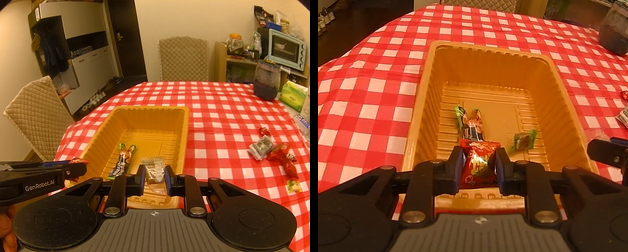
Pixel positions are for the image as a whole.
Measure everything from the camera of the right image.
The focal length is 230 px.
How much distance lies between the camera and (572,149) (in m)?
0.28

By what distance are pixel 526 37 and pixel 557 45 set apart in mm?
89

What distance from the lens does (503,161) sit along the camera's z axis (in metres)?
0.12

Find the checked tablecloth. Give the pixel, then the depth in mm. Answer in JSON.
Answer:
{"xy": [364, 93], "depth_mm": 347}

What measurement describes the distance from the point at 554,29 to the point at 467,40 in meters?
0.33

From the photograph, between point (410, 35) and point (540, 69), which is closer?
point (540, 69)

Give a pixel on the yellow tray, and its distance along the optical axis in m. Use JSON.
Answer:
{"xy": [423, 99], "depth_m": 0.273}

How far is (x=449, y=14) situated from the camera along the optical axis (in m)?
0.59

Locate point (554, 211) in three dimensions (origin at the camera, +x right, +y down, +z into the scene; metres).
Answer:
(0.025, 0.028, 0.065)

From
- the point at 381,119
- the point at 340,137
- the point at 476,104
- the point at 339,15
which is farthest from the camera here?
the point at 339,15

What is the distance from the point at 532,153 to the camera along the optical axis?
0.32 meters

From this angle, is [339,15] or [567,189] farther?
[339,15]

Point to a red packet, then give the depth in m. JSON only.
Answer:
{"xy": [478, 167], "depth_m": 0.137}

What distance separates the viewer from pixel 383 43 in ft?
1.49

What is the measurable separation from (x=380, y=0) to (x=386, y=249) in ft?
10.20

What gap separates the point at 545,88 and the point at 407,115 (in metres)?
0.23

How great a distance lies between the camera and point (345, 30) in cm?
185.5

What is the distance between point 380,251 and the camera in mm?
48

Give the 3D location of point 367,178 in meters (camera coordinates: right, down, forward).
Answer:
(-0.046, 0.024, 0.090)

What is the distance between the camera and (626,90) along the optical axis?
0.48m
